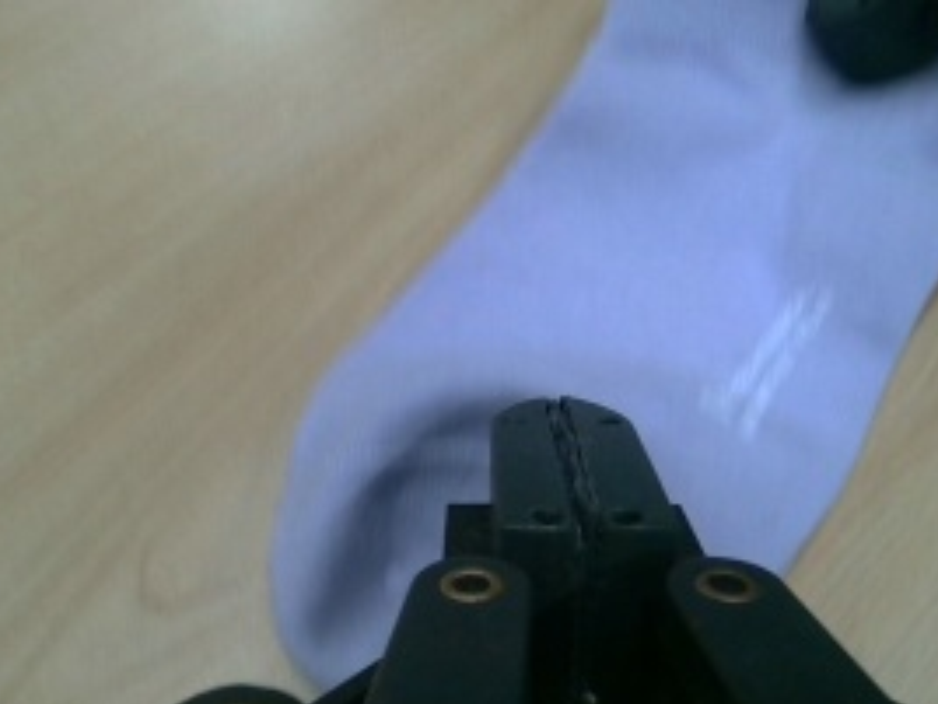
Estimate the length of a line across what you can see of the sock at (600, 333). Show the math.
True size: about 8.5 cm
Edge pixels: (459, 237), (835, 493)
Size in pixels = sqrt((835 - 459)^2 + (493 - 237)^2) = 455 px
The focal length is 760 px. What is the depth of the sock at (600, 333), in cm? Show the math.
Distance = focal length * true size / size in pixels = 760 * 8.5 / 455 = 14.2 cm
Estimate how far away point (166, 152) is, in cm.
16.5
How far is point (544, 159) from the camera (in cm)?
16.2
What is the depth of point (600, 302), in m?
0.14
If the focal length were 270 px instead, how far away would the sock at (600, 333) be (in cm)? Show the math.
Distance = focal length * true size / size in pixels = 270 * 8.5 / 455 = 5.0 cm
